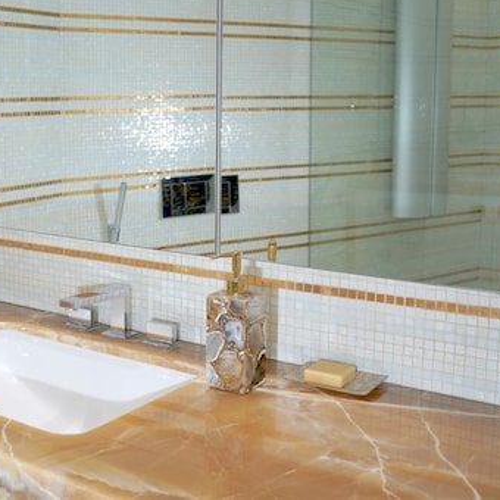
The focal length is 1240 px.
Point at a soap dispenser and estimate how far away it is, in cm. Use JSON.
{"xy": [236, 336], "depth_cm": 163.9}
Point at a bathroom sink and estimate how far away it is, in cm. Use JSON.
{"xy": [36, 378], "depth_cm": 190.7}
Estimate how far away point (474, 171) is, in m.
1.522
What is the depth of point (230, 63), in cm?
171.9
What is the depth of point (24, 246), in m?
2.075
